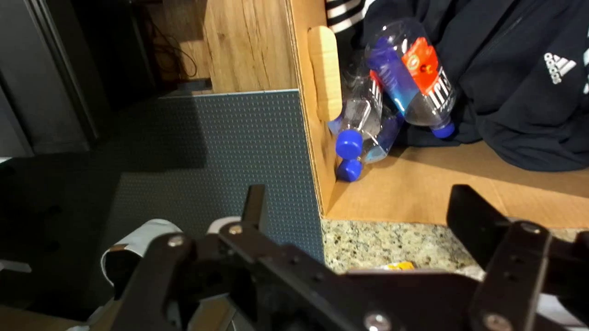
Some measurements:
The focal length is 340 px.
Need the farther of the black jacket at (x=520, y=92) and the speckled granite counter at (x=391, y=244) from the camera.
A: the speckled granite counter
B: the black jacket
A
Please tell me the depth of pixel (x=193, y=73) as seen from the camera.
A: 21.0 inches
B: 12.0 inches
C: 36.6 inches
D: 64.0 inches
D
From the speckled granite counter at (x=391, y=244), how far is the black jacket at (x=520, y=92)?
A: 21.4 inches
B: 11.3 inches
B
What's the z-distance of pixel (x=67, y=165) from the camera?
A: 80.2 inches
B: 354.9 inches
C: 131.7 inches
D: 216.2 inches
A
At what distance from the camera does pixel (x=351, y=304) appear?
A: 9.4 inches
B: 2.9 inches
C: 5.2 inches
B
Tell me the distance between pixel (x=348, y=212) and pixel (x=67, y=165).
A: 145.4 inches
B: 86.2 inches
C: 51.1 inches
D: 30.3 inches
B
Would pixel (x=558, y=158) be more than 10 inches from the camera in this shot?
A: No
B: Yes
B
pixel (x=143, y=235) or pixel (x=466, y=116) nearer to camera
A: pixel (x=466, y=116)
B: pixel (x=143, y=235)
A
